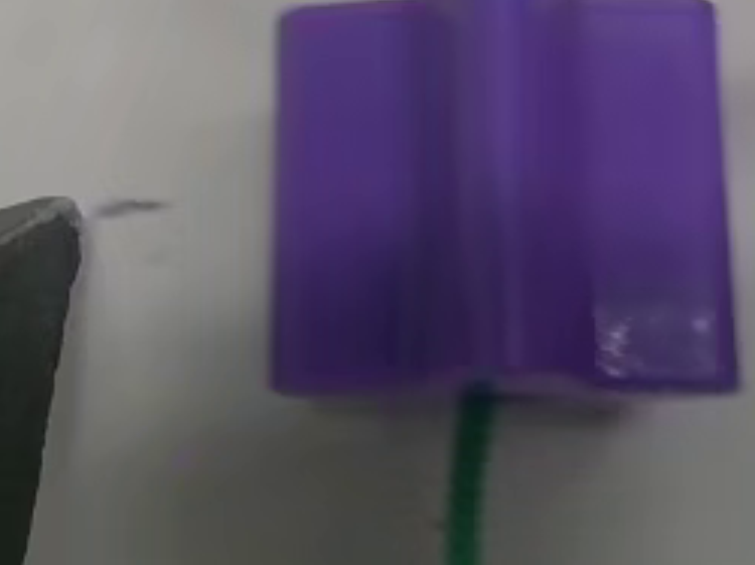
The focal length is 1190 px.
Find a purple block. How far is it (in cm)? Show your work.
Location: (502, 161)
Opposite edges: (279, 167), (723, 167)
Apparent span = 723 - 279 = 444 px
Actual span ≈ 3.2 cm
Distance from the camera = focal length · actual span / apparent span = 1190 · 3.2 / 444 = 8.6 cm
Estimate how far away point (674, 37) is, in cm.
8.7
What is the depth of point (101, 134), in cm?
10.7
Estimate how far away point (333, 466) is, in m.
0.10
